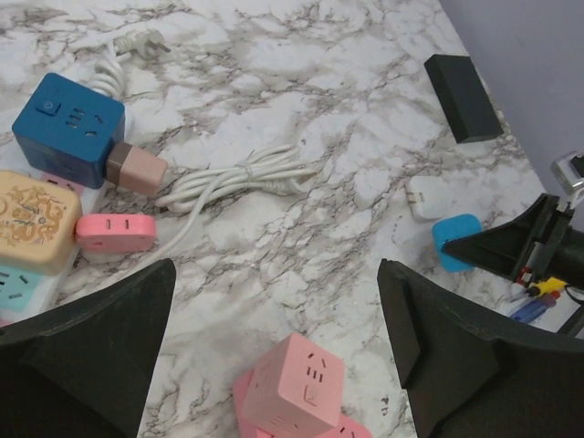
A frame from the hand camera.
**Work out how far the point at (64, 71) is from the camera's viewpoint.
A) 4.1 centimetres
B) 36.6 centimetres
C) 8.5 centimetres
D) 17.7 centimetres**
B)

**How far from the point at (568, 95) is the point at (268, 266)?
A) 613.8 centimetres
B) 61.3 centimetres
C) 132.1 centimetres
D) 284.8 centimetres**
B)

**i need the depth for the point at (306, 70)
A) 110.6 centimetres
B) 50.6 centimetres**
B)

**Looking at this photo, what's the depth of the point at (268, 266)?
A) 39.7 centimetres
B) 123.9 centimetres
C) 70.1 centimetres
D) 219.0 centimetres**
A)

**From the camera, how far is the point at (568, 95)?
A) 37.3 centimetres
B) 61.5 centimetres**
B)

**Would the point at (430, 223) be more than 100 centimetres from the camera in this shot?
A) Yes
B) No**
B)

